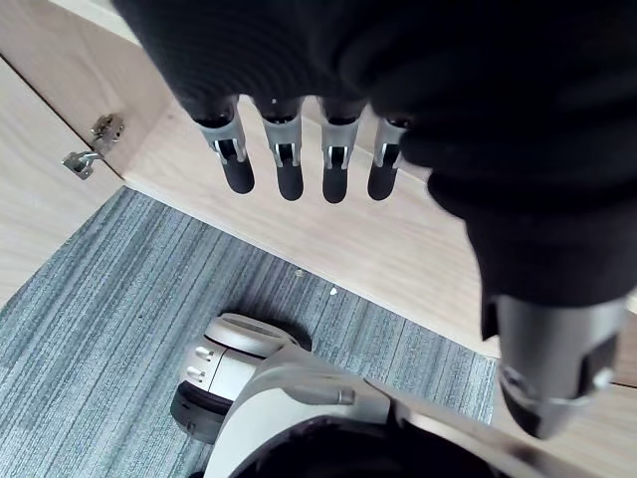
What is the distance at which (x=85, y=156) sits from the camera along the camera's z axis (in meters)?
0.419

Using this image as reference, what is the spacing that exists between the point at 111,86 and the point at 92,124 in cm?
5.8

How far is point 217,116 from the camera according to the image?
109 mm

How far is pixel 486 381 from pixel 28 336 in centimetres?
89.0

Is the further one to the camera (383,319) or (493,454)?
(383,319)

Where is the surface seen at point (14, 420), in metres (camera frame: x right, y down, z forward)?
(-0.508, 0.282, 0.478)

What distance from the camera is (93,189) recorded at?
0.475 metres

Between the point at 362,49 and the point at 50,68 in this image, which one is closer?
the point at 362,49

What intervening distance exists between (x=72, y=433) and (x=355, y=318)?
1.728ft

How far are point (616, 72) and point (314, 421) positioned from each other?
122mm

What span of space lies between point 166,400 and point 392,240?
20.19 inches

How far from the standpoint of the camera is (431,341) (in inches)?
26.31

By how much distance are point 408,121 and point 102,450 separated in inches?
27.16

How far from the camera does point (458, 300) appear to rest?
0.633m

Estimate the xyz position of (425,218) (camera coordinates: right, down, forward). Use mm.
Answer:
(209, -61, 647)

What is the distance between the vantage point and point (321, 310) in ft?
2.052

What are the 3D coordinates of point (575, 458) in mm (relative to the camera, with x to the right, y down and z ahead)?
(373, 318, 450)

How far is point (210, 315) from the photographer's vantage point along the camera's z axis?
1.884ft

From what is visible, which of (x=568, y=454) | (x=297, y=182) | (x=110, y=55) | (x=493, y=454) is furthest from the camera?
(x=568, y=454)

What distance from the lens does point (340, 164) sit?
16.6 centimetres

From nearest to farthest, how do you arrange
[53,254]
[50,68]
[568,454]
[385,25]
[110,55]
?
[385,25]
[50,68]
[110,55]
[568,454]
[53,254]

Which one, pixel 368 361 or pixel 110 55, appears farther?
pixel 368 361

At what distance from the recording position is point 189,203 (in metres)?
0.554
